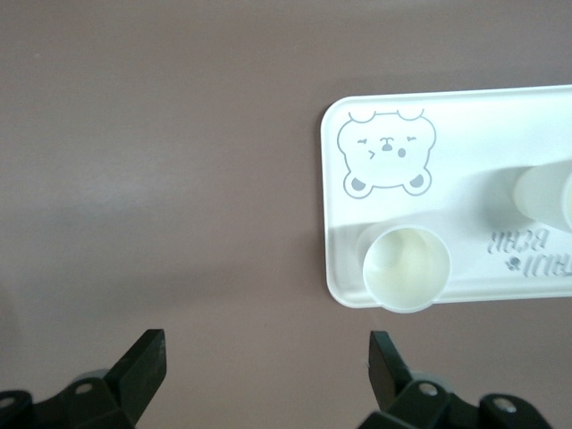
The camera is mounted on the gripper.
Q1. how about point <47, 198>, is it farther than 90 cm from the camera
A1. no

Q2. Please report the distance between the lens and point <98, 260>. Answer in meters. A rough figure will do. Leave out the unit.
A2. 0.38

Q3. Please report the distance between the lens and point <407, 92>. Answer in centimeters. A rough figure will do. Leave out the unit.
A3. 36

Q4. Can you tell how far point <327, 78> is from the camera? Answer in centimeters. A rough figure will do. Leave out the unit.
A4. 35

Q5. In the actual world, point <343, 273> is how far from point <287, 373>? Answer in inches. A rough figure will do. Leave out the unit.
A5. 5

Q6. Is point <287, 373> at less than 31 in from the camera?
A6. yes

